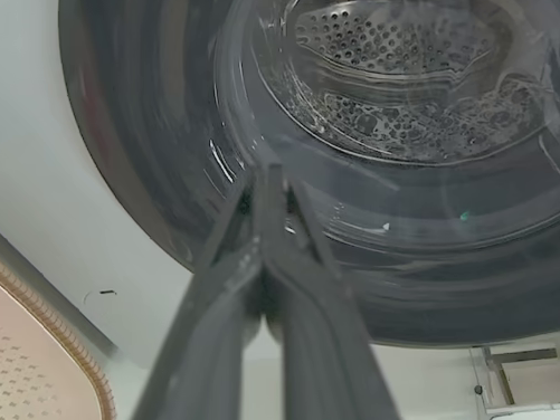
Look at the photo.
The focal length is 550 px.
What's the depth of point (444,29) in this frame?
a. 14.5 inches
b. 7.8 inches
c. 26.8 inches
a
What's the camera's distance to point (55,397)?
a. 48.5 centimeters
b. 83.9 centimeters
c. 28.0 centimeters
a
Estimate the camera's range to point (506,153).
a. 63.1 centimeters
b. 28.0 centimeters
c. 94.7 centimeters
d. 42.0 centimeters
d
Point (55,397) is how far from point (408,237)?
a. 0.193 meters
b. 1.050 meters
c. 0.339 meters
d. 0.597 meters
c
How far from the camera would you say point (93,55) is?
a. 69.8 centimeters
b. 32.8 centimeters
b
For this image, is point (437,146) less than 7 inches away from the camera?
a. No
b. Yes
a
